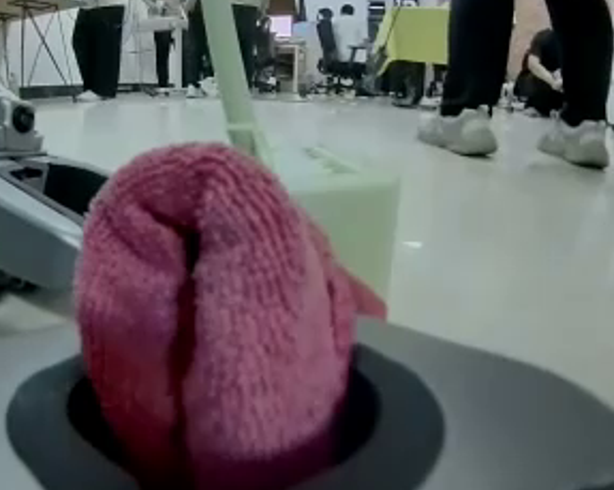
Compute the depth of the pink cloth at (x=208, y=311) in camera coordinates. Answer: approx. 7.5 cm
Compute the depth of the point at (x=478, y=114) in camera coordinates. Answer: approx. 68.1 cm
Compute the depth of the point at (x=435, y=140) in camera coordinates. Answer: approx. 82.4 cm
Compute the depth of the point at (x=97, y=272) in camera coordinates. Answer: approx. 7.0 cm
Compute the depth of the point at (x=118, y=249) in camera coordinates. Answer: approx. 6.8 cm
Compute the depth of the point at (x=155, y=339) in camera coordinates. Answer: approx. 7.5 cm
